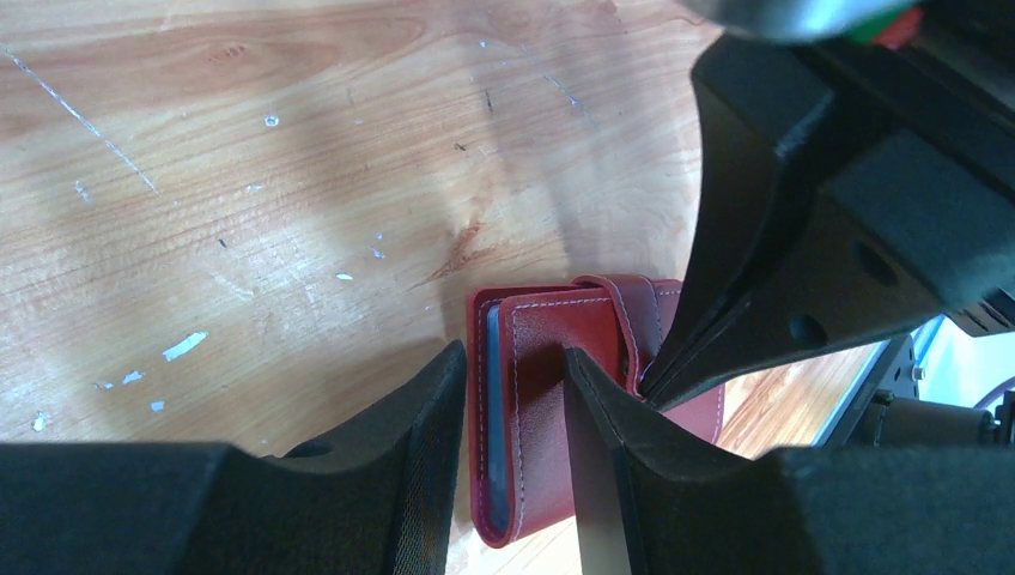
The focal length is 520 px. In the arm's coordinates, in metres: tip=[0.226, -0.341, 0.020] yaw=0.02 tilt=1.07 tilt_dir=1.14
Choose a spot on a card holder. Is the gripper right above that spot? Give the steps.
Card holder: pixel (539, 395)
Going straight down, the gripper lands at: (514, 357)
Offset right in the image ≈ 0.003 m
Offset up in the image ≈ -0.010 m
Image right, in the arm's axes = (cos(yaw), sin(yaw)) = (cos(0.02), sin(0.02)) = (1.000, 0.020)
Image up, in the arm's axes = (-sin(yaw), cos(yaw)) = (-0.020, 1.000)
Move = offset right · image right + offset up · image up = 0.003 · (1.000, 0.020) + (-0.010) · (-0.020, 1.000) = (0.003, -0.010) m
Target = tip + move = (0.226, -0.341) + (0.003, -0.010) = (0.229, -0.351) m
Distance to move = √(0.003² + (-0.010)²) = 0.010 m
Lined up (within 0.02 m)? 0.010 < 0.02, so yes
